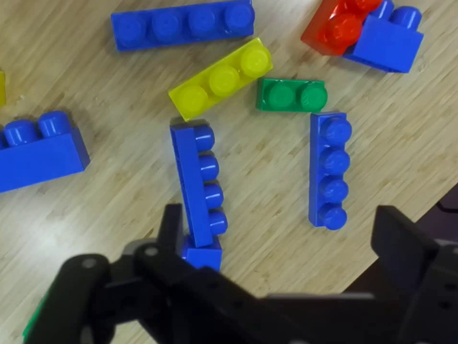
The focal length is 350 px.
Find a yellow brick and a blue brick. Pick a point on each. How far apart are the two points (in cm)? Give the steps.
Yellow brick: at (245, 65), depth ~ 28.5 cm
Blue brick: at (331, 126), depth ~ 33.6 cm
Offset across the image ~ 9.6 cm
Depth offset = 33.6 - 28.5 = 5.1 cm
Distance = sqrt(offset across the image**2 + depth offset**2) = sqrt(9.6**2 + 5.1**2) = 10.9 cm
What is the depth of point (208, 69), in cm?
30.2
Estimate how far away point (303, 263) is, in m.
0.42
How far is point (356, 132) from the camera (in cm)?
37.9
